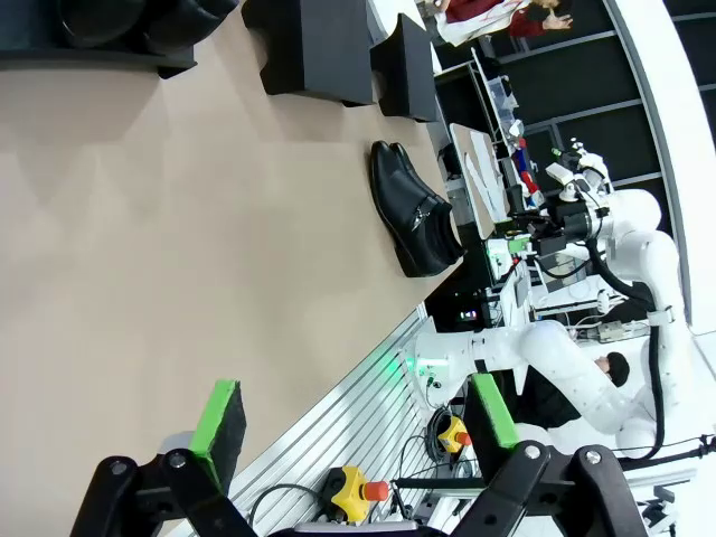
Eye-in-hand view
**What's the range from the camera to the surface at x=339, y=62? Reply in plain English.**
In camera coordinates, the surface at x=339, y=62 has a depth of 0.554 meters.

**Which is closer: the surface at x=389, y=135, the surface at x=457, y=274? Reply in plain English.**
Looking at the surface at x=389, y=135 and the surface at x=457, y=274, what sits nearer the lens is the surface at x=389, y=135.

**What is the distance between the surface at x=389, y=135 and the surface at x=286, y=45, measured point to point? Reply in plain English.**
Going straight from the surface at x=389, y=135 to the surface at x=286, y=45 covers 0.408 meters.

**How much distance separates the camera from the surface at x=652, y=254? Reply in plain English.**
The surface at x=652, y=254 lies at roughly 0.589 meters from the camera.

**How far is the surface at x=405, y=161 from where the picture was taken? Reply in plain English.**
From where the picture was taken, the surface at x=405, y=161 is about 0.784 meters away.

**I need to know: is the surface at x=244, y=267 over 0.83 meters from the camera? (yes/no)**
No

**Tell me the distance between the camera and the surface at x=286, y=45. Reply in plain English.**
The surface at x=286, y=45 sits 0.483 meters from the camera.

